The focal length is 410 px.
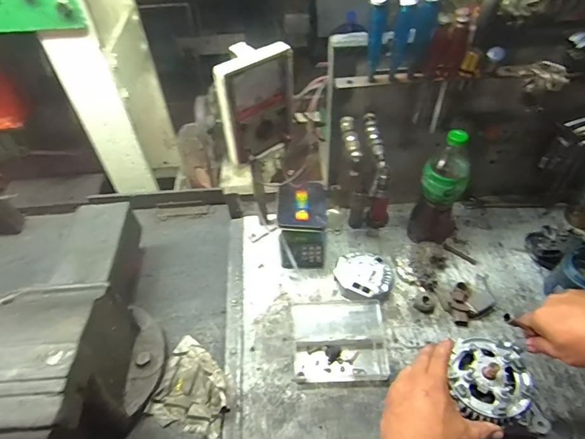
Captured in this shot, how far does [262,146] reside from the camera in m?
0.721

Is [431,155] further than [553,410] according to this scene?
Yes

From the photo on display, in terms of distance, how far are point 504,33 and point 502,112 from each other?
0.157m

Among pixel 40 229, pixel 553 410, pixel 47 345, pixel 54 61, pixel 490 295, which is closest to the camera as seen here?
pixel 47 345

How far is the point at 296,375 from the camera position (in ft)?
2.305

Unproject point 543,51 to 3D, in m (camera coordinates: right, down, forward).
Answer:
(0.401, -0.269, 0.651)

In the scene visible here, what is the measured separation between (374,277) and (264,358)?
0.255 meters

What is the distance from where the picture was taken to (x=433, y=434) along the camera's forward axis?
490mm

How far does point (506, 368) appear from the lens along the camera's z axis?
562mm

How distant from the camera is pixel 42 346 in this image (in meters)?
0.508

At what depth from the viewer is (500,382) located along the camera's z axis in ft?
1.800

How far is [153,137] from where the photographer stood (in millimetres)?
1386

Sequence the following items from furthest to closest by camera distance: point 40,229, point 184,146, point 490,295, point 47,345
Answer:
point 184,146, point 40,229, point 490,295, point 47,345

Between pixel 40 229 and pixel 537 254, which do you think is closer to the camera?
pixel 537 254

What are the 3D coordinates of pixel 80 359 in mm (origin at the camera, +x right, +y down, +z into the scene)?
(-262, 173, 504)

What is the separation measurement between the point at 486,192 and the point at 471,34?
1.395 feet

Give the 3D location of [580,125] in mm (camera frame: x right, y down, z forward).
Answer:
(530, -172, 749)

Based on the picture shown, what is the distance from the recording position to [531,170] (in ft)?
2.899

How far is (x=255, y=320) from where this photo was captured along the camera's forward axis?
2.546ft

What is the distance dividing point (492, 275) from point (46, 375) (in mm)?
768

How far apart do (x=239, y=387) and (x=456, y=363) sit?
0.357 m

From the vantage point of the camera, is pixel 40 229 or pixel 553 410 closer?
pixel 553 410

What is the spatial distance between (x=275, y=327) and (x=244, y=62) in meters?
0.466
